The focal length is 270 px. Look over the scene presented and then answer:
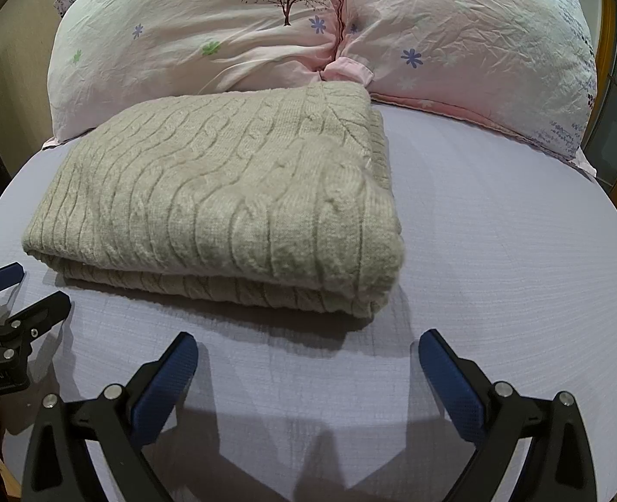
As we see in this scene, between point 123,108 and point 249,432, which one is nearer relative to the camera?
point 249,432

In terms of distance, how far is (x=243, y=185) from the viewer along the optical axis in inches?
3.85

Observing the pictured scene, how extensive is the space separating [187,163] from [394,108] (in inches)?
10.57

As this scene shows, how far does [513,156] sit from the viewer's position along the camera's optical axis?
23.6 centimetres

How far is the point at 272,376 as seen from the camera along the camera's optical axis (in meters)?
0.10

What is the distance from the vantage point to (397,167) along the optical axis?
0.19 meters

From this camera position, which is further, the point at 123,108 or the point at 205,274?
the point at 123,108

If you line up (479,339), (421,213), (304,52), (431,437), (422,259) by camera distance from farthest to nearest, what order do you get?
(304,52), (421,213), (422,259), (479,339), (431,437)

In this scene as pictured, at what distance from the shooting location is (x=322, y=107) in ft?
0.44

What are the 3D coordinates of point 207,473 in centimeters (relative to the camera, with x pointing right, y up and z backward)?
(-3.9, -8.4, -6.9)

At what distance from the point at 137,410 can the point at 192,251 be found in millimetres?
57

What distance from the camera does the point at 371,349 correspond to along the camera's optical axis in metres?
0.10

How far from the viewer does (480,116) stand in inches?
10.40

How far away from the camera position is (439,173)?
19.1 centimetres

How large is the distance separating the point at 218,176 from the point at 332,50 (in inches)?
11.38

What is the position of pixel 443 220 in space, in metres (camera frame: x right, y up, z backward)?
(0.086, 0.020, -0.155)

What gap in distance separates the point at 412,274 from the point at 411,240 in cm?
2.4

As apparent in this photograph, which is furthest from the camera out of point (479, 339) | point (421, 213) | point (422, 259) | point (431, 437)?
point (421, 213)

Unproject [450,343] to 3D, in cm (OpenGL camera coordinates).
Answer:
(6.5, -4.1, -10.3)

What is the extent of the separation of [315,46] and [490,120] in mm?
245

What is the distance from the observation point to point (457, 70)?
22.2 centimetres

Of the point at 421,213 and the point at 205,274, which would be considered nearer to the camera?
the point at 205,274

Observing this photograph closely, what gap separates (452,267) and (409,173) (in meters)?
0.09
